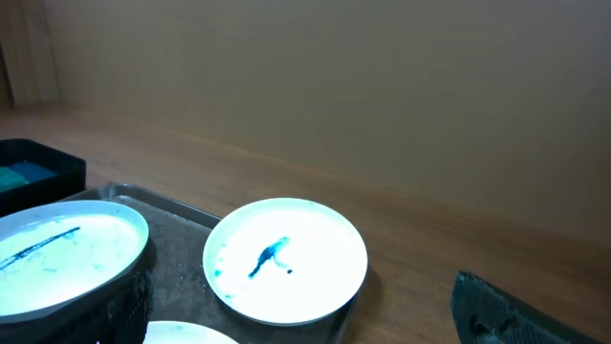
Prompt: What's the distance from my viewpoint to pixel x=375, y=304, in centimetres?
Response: 34.1

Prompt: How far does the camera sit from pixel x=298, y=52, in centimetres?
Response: 59.7

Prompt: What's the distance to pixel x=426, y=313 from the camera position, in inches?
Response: 13.3

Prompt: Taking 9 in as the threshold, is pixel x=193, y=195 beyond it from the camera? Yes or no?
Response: yes

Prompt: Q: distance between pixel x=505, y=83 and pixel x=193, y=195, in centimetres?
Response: 53.4

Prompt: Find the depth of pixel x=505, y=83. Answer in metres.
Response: 0.492

